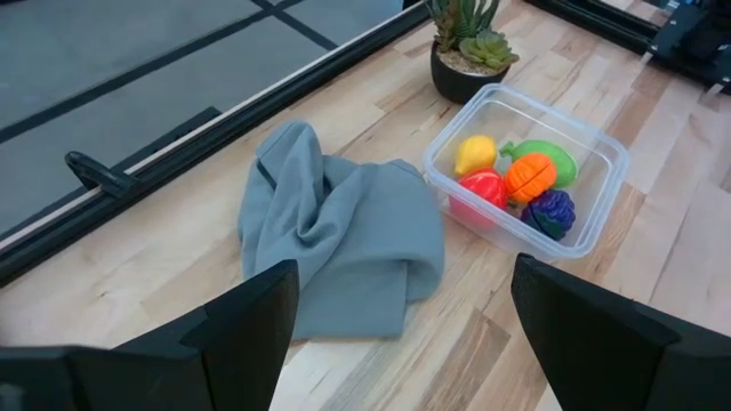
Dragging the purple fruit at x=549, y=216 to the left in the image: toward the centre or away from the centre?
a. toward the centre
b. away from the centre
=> a
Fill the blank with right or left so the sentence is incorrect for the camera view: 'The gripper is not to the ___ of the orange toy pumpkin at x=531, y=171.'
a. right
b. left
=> b
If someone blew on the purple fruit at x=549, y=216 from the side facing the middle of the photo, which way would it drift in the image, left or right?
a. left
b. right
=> b
